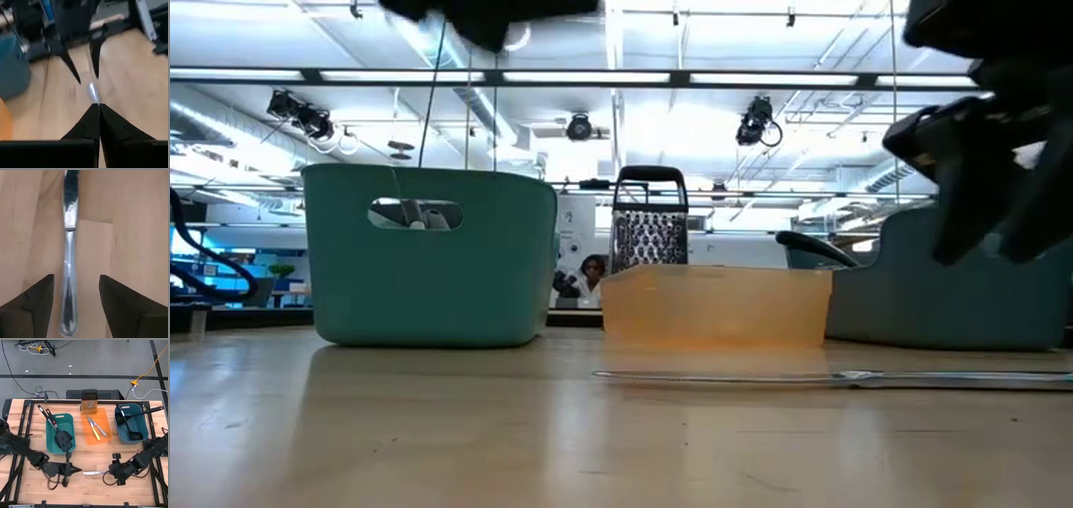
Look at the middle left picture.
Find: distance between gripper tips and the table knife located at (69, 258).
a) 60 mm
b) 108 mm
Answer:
a
